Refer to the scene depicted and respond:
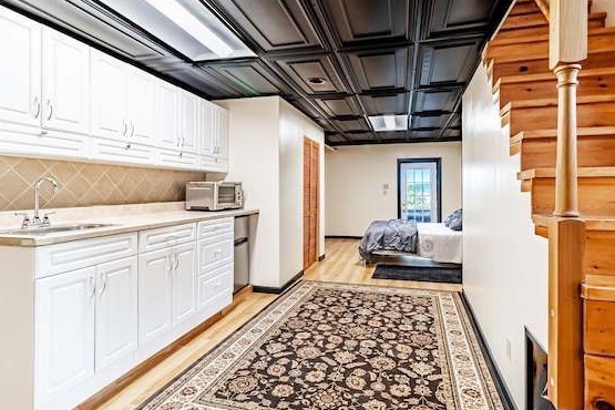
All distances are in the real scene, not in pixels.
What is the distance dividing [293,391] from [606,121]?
225cm

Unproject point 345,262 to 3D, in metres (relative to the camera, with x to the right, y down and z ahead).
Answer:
(0.68, 1.00, 5.84)

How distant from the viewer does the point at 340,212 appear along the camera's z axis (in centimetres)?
851

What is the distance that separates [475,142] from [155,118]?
2.85 m

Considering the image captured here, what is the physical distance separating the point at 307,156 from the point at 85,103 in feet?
10.8

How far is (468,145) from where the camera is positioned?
3290 mm

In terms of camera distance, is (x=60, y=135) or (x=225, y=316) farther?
(x=225, y=316)

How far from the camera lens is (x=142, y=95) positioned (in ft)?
9.36

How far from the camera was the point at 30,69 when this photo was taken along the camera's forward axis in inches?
78.8

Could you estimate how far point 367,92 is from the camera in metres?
3.86

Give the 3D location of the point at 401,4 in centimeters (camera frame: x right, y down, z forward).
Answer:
(60, -127, 204)

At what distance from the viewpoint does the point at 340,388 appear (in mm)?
2095

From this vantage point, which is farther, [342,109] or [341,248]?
[341,248]

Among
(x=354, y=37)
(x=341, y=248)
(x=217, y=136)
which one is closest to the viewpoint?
(x=354, y=37)

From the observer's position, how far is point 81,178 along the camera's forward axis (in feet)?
8.94

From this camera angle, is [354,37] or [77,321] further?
[354,37]

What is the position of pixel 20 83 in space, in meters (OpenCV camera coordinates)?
(-1.64, -0.70, 1.96)

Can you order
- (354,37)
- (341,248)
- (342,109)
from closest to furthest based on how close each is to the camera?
(354,37) < (342,109) < (341,248)

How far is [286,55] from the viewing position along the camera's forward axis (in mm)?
2845

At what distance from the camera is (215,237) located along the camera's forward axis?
10.6 feet

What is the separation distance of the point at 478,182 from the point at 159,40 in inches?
112

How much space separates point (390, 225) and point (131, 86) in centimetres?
445

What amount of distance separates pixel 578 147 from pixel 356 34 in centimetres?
171
